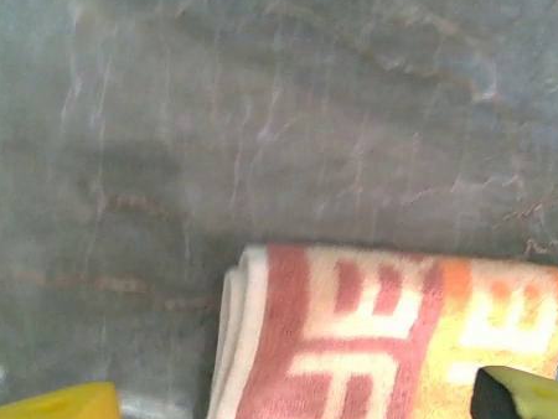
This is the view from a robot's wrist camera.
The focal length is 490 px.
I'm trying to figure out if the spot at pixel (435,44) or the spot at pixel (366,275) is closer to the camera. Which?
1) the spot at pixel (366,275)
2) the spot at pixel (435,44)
1)
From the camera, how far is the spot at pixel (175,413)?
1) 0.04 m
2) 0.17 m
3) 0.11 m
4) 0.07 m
2)
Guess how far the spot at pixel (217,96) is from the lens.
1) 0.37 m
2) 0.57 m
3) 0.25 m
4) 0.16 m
4)
